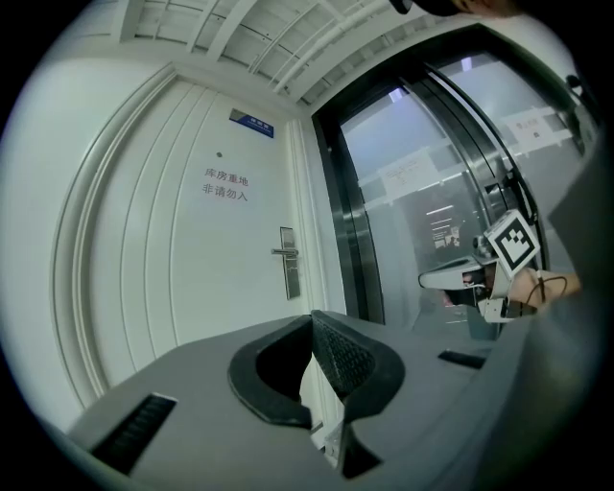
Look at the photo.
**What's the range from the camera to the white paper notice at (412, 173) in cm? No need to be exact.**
71cm.

